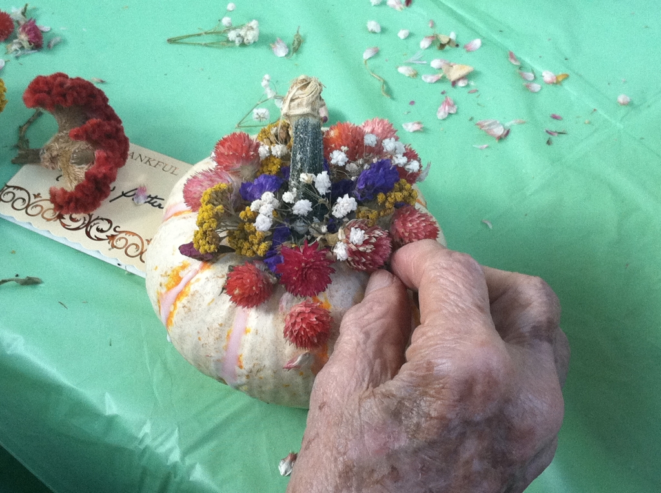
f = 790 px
<question>Would you say the white pumpkin is wider than 0.2 metres?</question>
<answer>no</answer>
<question>In the real world, how wide is the dried flower arrangement at (306, 207) (metres)?</question>
<answer>around 0.097 metres</answer>
<question>What is the length of the pumpkin stem at (305, 133) at its widest or tallest, whichever is longer (metres)?</question>
<answer>around 0.050 metres</answer>
<question>How much is the distance from the pumpkin stem at (305, 133) to the white pumpkin at (233, 324) (metres)?</question>
<answer>around 0.087 metres</answer>
